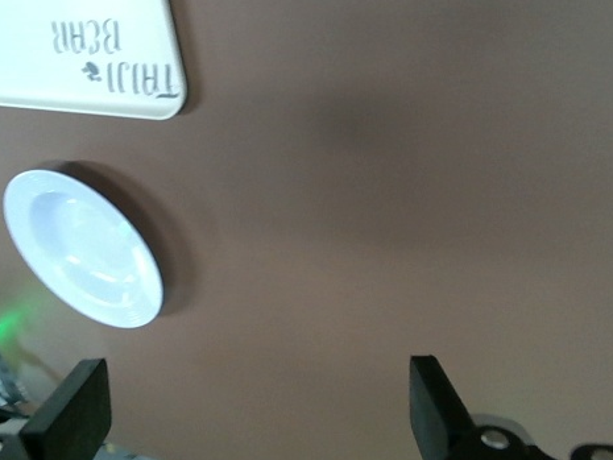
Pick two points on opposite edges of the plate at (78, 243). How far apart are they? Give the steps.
Actual span ≈ 21.8 cm
Edges: (13, 178), (153, 318)
Span in pixels = √((153 − 13)² + (318 − 178)²) = 198 px
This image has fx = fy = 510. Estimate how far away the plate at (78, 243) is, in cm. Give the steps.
Distance = focal length × actual span ÷ span in pixels = 510 × 21.8 ÷ 198 = 56.2 cm
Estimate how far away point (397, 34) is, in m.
0.338
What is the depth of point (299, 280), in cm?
49.8
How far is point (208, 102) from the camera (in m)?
0.433
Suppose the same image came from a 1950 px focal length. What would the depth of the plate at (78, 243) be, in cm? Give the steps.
Distance = focal length × actual span ÷ span in pixels = 1950 × 21.8 ÷ 198 = 214.7 cm
